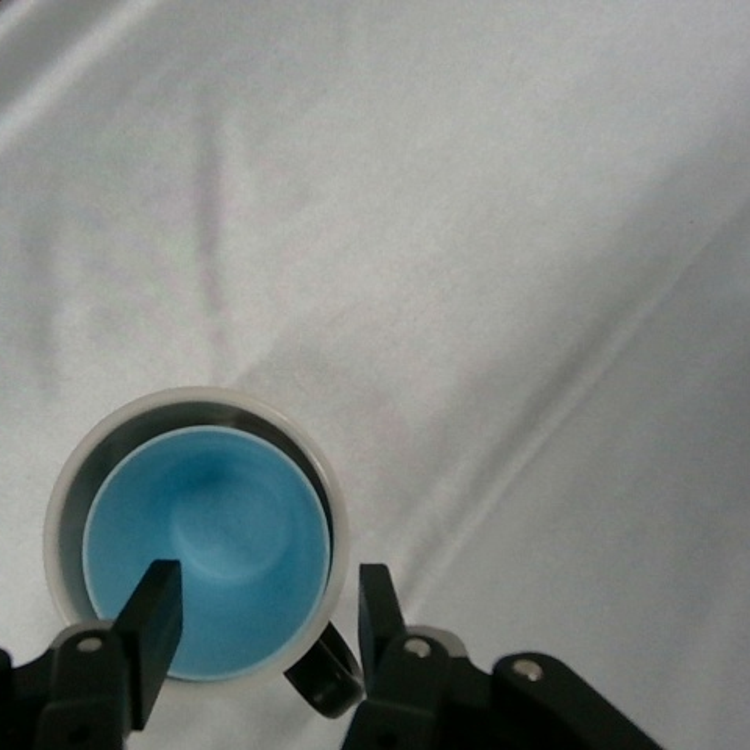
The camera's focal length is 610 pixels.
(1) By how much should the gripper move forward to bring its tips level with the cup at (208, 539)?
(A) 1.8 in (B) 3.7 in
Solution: B
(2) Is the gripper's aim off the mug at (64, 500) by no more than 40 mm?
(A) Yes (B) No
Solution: B
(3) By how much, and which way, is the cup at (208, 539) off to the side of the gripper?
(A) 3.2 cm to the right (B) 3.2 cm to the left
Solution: B
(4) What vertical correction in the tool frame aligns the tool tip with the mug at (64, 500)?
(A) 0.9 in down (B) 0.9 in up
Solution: B
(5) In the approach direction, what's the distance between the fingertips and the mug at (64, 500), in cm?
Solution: 2.5 cm
